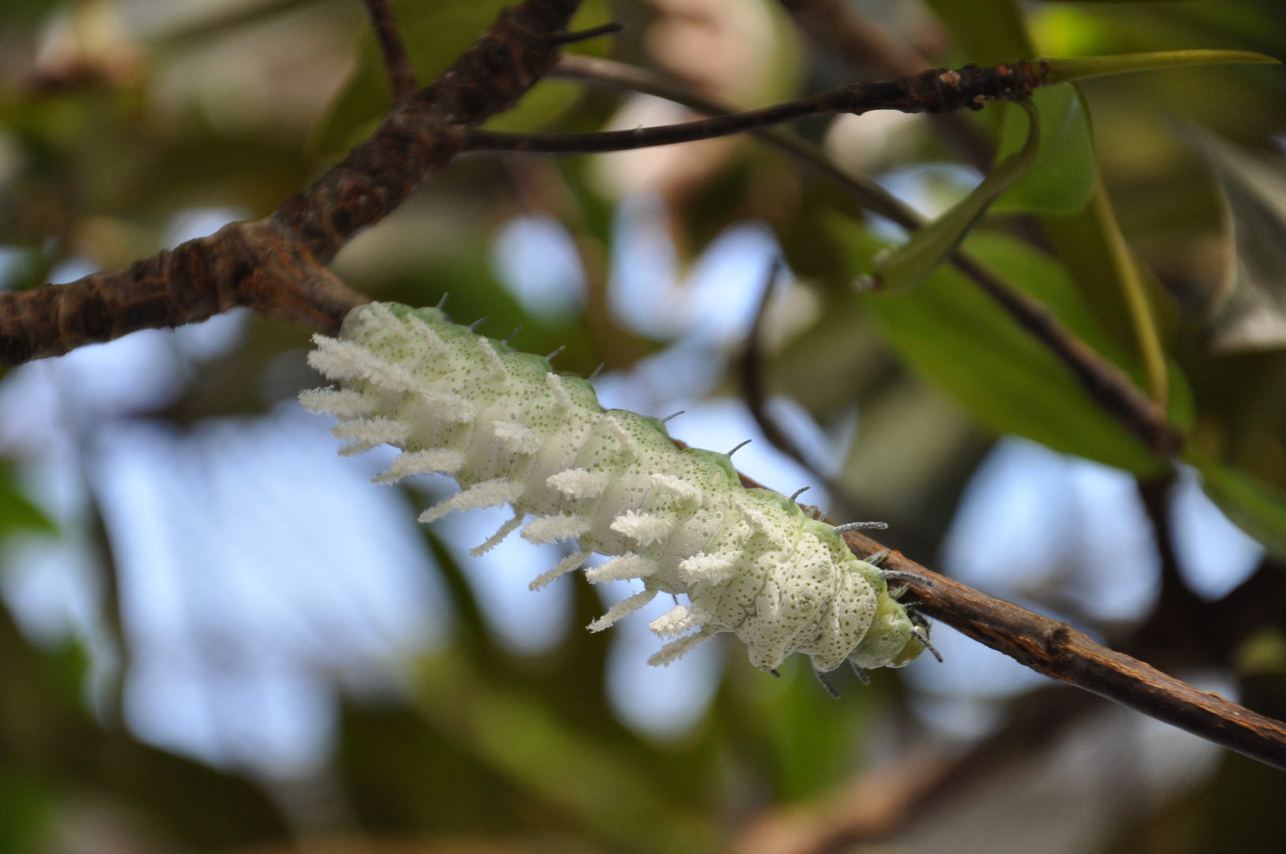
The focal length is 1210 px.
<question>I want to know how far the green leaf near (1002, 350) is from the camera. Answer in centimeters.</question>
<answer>roughly 23.4 cm</answer>
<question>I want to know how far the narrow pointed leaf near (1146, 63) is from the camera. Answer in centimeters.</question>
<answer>roughly 13.9 cm</answer>
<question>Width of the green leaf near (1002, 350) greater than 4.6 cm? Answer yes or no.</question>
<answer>no</answer>
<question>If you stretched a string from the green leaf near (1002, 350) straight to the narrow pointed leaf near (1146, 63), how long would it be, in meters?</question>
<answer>roughly 0.099 m</answer>
